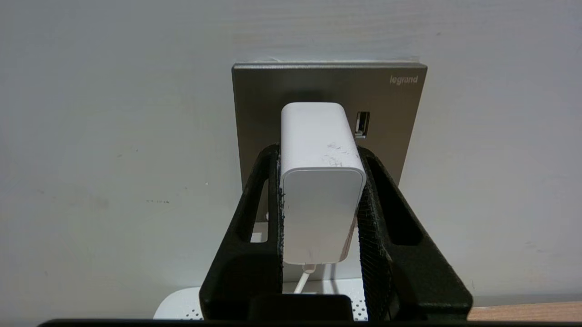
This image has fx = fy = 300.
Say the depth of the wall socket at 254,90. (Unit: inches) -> about 5.4 in
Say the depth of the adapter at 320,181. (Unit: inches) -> about 4.4 in
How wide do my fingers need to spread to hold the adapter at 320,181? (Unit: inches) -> about 1.3 in
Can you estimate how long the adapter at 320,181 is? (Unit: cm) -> about 7.6 cm
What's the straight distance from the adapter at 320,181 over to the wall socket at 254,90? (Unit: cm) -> about 5.6 cm
